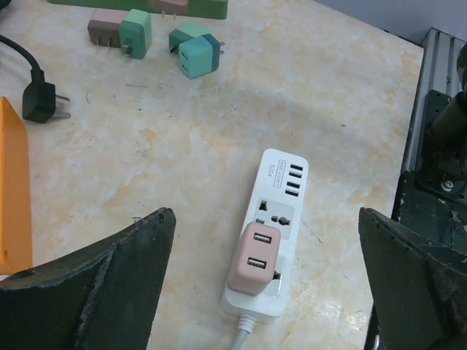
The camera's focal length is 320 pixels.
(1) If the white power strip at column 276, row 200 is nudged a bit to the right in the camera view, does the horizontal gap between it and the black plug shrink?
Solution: no
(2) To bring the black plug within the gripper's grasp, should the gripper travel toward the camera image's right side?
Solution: no
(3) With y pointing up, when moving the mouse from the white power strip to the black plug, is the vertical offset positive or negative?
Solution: positive
